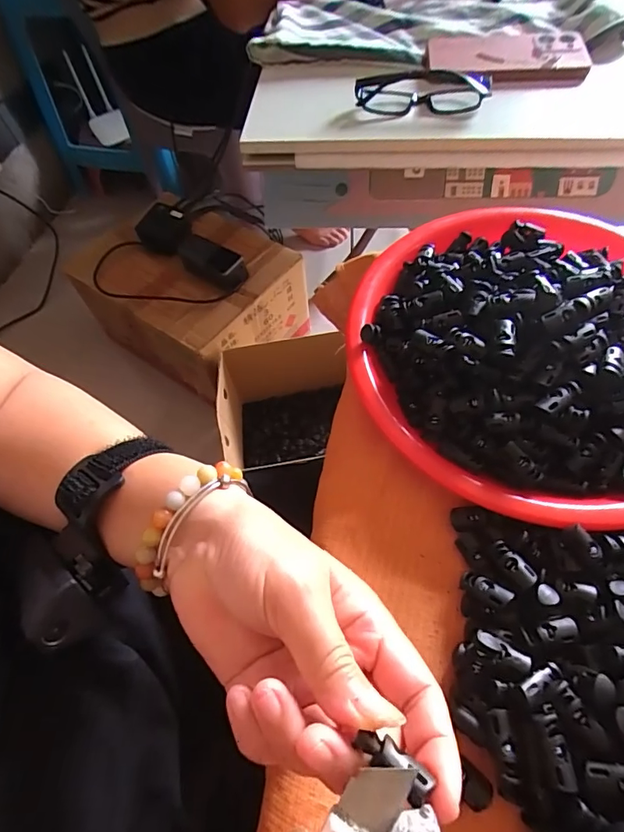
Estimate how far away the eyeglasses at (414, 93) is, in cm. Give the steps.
Endpoints: (354, 95), (491, 91)
Actual size ~ 14.4 cm
Size in the image = sqrt((491 - 354)**2 + (95 - 91)**2) = 137 px
Focal length ~ 450 px
Distance from the camera = focal length * actual size / size in the image = 450 * 14.4 / 137 = 47.3 cm
